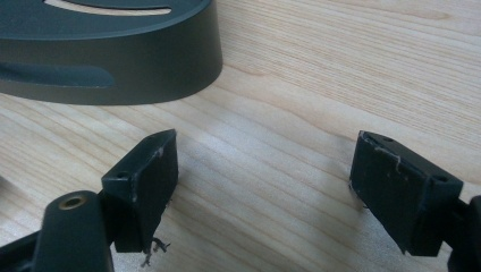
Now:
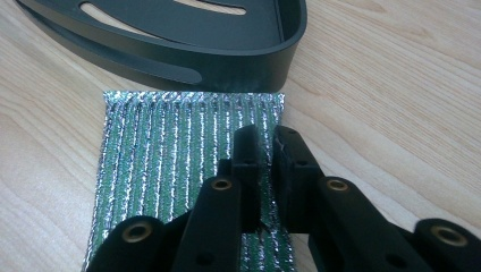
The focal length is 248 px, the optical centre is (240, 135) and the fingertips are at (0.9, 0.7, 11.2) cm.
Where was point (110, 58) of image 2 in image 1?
[8, 78]
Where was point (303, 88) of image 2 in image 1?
[243, 72]
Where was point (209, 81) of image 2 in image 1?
[124, 79]
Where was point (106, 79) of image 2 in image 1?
[14, 106]
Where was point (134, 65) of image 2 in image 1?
[32, 79]
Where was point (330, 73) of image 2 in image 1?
[271, 51]
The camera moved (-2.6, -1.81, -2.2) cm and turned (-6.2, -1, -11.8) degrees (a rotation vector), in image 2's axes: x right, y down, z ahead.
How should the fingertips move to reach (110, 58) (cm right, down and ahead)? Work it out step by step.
Match in image 1: (8, 78)
Lens distortion: small
Corrected for the turn = (8, 78) rotated by (6.2, 1, 11.8) degrees = (26, 2)
Shift in x = 26 − 110 = -84 px
Pixels from centre = 26 − 240 = -214 px
Depth = (focal length × move right − pixels from centre × move ahead) / shift = (248 × (-2.6) − (-214) × (-2.2)) / (-84) = (-644.8 − 470.8) / (-84) = -1115.6 / (-84) = 13.3 cm
Right of the camera = (x − centre x) × depth / focal length = (110 − 240) × 13.3 / 248 = -7.0 cm
Down from the camera = (y − centre y) × depth / focal length = (58 − 135) × 13.3 / 248 = -4.1 cm
Offset = (right, down, depth) − fingertips = (-7.0, -4.1, 13.3) − (0.9, 0.7, 11.2) = (-7.9, -4.8, 2.1) cm
Would the fingertips close on that exact spot? no
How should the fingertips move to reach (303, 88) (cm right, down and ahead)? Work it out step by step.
Match in image 1: (243, 72)
Lens distortion: small
Corrected for the turn = (243, 72) rotated by (6.2, 1, 11.8) degrees = (264, 45)
Shift in y = 45 − 88 = -43 px
Pixels from centre = 45 − 135 = -90 px
Depth = (focal length × move down − pixels from centre × move ahead) / shift = (248 × (-1.81) − (-90) × (-2.2)) / (-43) = (-448.88 − 198) / (-43) = -646.88 / (-43) = 15.0 cm
Right of the camera = (x − centre x) × depth / focal length = (303 − 240) × 15.0 / 248 = 3.8 cm
Down from the camera = (y − centre y) × depth / focal length = (88 − 135) × 15.0 / 248 = -2.8 cm
Offset = (right, down, depth) − fingertips = (3.8, -2.8, 15.0) − (0.9, 0.7, 11.2) = (2.9, -3.5, 3.8) cm
Would the fingertips close on that exact spot? no
